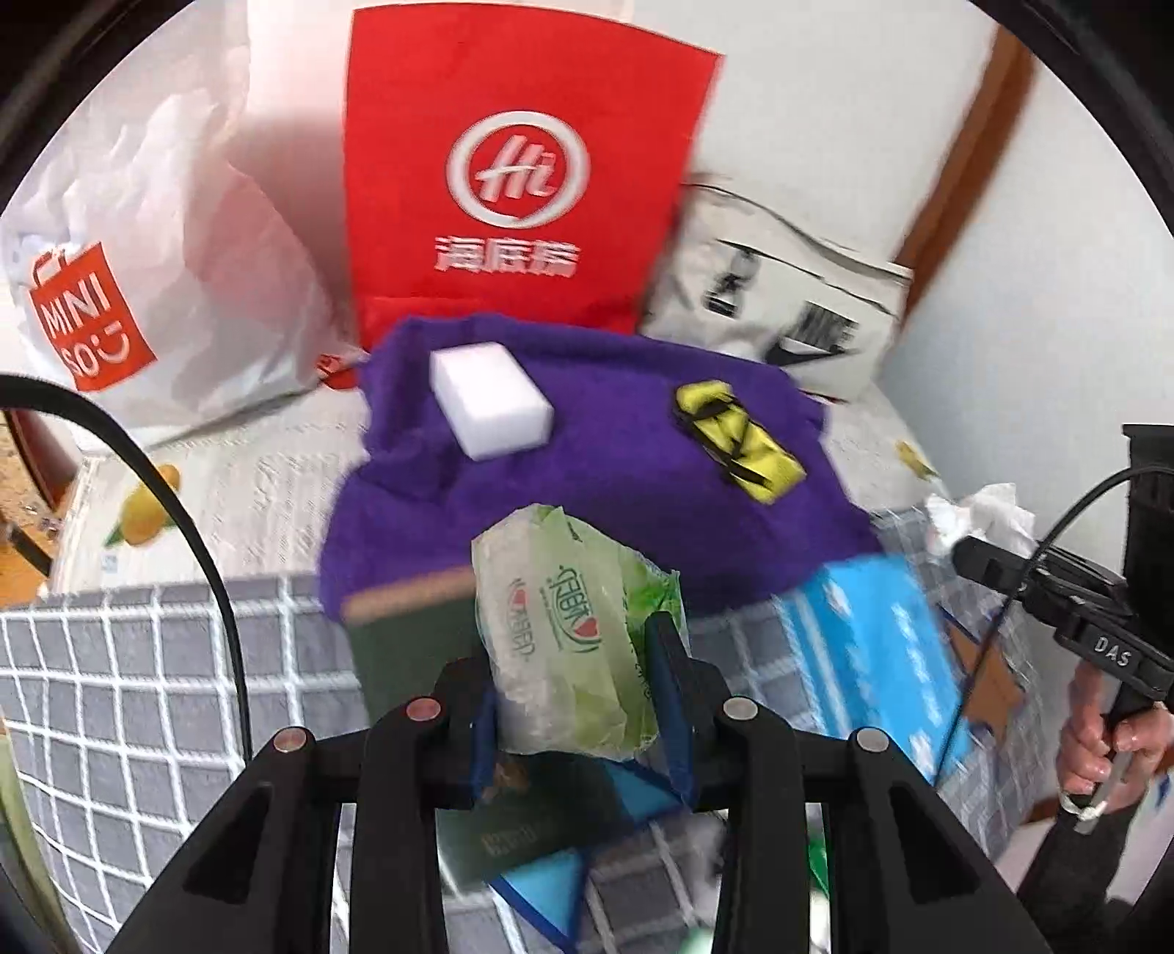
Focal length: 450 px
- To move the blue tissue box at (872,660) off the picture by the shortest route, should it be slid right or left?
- right
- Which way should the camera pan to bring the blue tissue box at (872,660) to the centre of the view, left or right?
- right
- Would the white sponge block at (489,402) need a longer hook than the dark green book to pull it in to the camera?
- yes
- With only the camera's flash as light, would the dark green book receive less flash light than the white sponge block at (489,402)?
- no
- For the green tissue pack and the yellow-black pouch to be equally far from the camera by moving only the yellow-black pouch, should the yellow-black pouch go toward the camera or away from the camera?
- toward the camera
